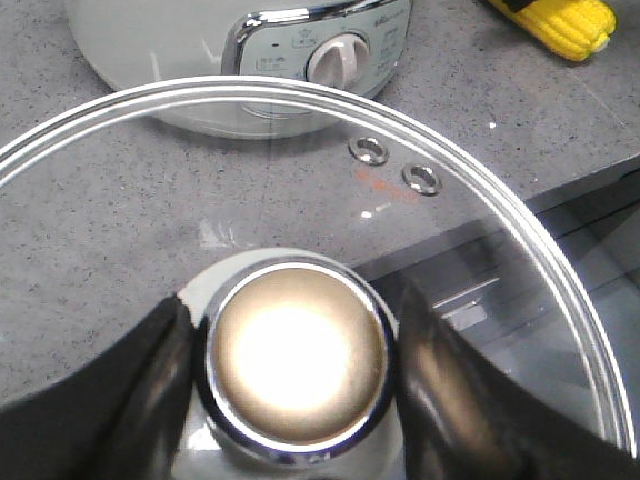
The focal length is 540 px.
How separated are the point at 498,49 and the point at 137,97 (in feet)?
1.237

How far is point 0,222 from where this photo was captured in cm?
32.9

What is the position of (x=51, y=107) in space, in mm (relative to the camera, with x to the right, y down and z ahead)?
(-185, -92, 371)

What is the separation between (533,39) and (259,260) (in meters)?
0.458

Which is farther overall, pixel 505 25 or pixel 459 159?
pixel 505 25

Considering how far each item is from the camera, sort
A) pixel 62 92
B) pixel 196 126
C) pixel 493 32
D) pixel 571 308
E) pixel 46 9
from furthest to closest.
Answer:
pixel 493 32
pixel 46 9
pixel 62 92
pixel 196 126
pixel 571 308

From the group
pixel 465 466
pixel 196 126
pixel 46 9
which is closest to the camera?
pixel 465 466

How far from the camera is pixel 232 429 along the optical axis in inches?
4.02

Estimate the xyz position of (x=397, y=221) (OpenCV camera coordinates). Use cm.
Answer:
(5.3, -1.3, 37.3)

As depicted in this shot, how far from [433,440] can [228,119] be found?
273 mm

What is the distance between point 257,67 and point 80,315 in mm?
171

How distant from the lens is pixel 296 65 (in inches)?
11.74

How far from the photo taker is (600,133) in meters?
0.438

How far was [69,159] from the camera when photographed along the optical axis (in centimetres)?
35.6

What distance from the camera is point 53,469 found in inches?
2.44

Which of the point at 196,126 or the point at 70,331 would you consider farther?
the point at 196,126

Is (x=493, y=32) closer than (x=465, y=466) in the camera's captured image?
No

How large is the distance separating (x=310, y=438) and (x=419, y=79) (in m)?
0.386

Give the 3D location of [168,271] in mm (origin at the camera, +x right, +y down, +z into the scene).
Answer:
(-92, 19, 329)

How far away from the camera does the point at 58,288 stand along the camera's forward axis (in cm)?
31.5

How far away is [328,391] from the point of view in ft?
0.354

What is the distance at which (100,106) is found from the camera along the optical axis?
18.5 cm

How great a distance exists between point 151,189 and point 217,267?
0.792 ft
